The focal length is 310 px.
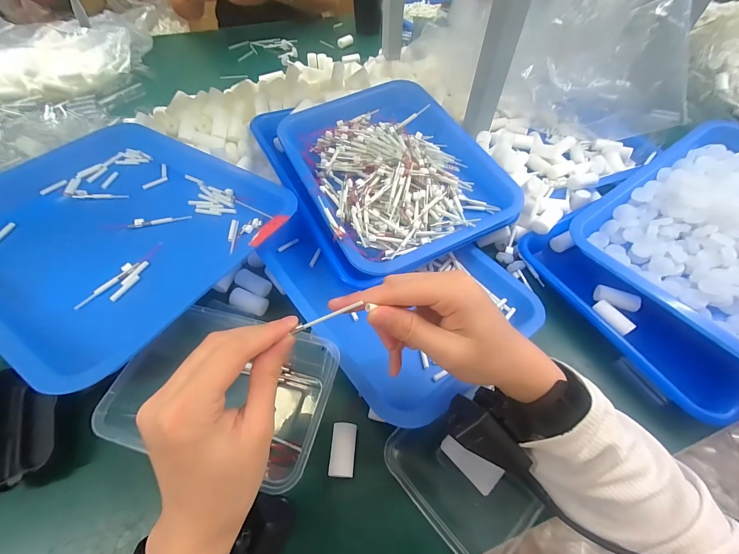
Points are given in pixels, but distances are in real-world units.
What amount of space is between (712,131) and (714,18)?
0.648 metres

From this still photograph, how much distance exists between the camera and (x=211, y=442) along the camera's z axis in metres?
0.154

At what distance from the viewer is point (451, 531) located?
249mm

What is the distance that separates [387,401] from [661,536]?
19.7 centimetres

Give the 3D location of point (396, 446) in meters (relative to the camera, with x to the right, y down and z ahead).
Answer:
(0.024, 0.152, 0.282)

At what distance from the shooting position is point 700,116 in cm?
59.3

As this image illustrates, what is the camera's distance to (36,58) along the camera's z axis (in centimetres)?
59.1

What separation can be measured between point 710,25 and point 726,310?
2.901ft

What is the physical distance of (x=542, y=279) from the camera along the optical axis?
1.257 ft

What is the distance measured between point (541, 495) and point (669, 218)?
1.116 feet

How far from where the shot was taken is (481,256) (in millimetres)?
380

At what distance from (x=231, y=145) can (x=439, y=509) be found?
0.506 m

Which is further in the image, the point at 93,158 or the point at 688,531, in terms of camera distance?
the point at 93,158

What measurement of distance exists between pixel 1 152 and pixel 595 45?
88.6cm

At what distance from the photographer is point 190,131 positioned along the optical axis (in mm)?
455

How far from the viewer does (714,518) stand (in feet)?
0.690

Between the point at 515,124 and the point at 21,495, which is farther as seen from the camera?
the point at 515,124

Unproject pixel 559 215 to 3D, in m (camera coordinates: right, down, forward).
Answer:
(0.240, -0.078, 0.398)

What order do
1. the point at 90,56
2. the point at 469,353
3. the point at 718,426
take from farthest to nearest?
the point at 90,56, the point at 718,426, the point at 469,353

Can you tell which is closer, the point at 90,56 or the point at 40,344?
the point at 40,344

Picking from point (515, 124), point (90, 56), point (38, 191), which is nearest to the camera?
point (38, 191)

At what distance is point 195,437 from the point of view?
148 mm

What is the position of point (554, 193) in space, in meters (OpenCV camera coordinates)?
(0.263, -0.119, 0.447)
